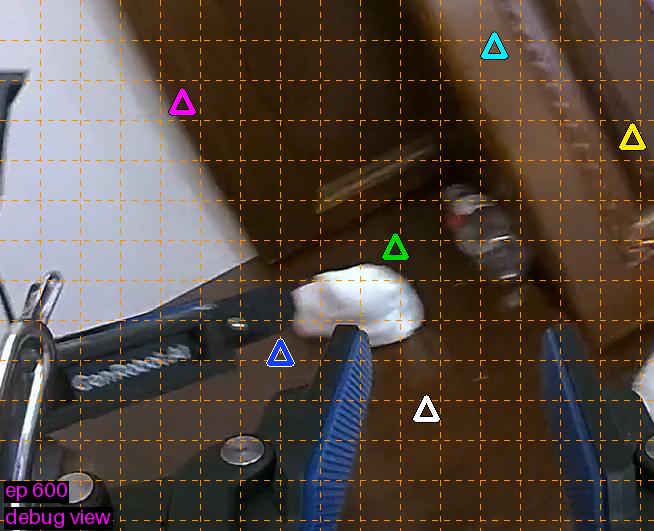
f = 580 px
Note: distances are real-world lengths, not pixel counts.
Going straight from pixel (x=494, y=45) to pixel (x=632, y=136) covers 3.5 inches.
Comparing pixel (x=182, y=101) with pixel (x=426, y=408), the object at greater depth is pixel (x=182, y=101).
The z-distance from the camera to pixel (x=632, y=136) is 10.6 inches.
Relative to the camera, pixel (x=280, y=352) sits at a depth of 14.4 inches.
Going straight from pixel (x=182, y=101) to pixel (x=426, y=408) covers 11.1 inches.
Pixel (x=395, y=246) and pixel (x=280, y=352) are 4.4 inches apart.
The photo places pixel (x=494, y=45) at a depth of 10.5 inches.
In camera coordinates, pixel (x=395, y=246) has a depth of 16.0 inches.
